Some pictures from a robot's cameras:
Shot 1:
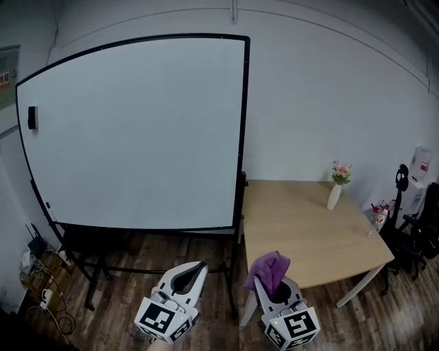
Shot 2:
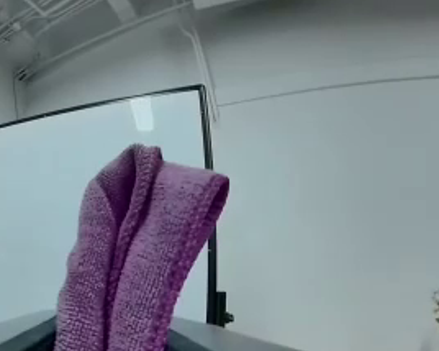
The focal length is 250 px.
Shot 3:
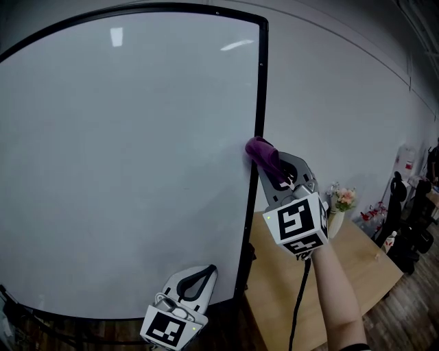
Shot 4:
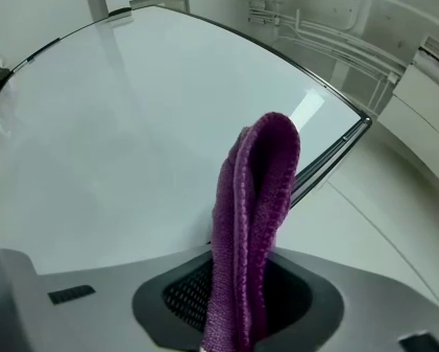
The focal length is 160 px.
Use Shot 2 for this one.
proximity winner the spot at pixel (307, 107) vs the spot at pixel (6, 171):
The spot at pixel (6, 171).
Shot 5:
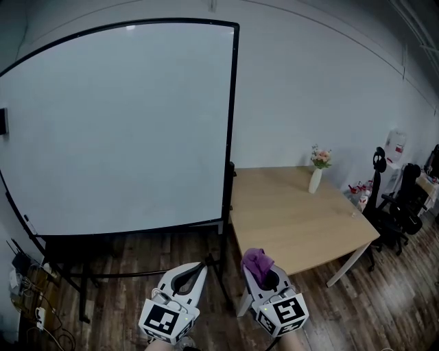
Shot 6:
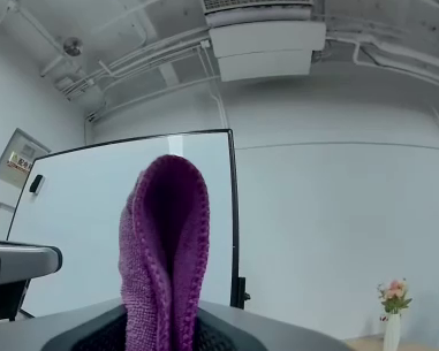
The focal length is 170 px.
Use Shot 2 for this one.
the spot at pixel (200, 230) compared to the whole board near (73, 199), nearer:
The spot at pixel (200, 230).
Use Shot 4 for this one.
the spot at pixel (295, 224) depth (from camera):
802 mm.
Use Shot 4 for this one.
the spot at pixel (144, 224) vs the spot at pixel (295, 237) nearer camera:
The spot at pixel (144, 224).
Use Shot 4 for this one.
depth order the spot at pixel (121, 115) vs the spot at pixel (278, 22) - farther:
The spot at pixel (278, 22).
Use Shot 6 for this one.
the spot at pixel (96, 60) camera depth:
1630 mm.
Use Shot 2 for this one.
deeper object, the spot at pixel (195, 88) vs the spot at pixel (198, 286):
The spot at pixel (195, 88).
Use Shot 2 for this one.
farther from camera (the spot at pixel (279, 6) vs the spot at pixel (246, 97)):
The spot at pixel (279, 6).
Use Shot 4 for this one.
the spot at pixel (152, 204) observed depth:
147 mm.
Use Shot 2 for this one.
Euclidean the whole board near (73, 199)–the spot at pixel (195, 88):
517 mm.
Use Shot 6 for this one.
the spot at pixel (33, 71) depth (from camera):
1221 mm.
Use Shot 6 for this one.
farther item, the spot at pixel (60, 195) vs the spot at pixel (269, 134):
The spot at pixel (269, 134).
